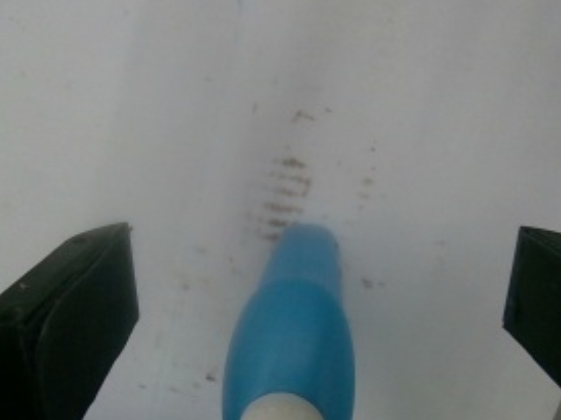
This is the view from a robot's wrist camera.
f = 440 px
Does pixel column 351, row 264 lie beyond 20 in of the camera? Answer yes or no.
no
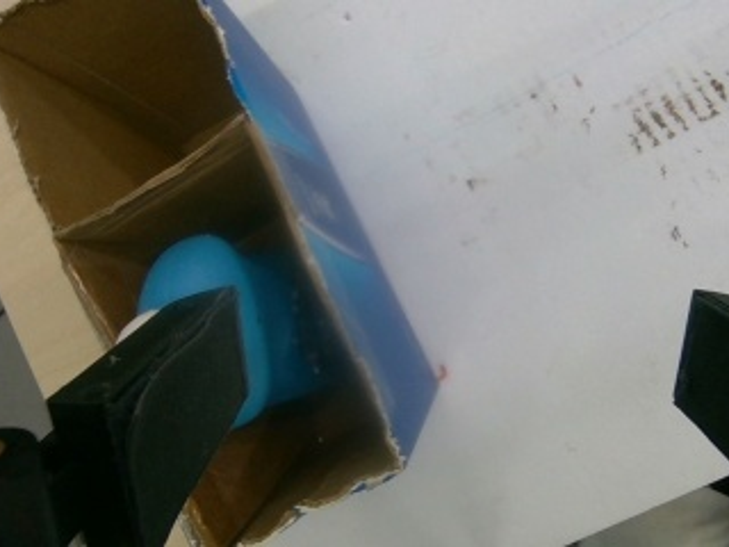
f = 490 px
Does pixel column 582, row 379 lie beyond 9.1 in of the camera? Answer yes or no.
yes
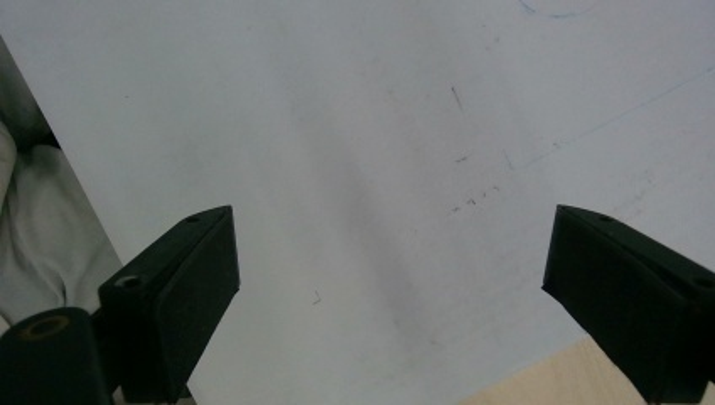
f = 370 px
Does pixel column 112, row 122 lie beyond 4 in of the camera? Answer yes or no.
yes
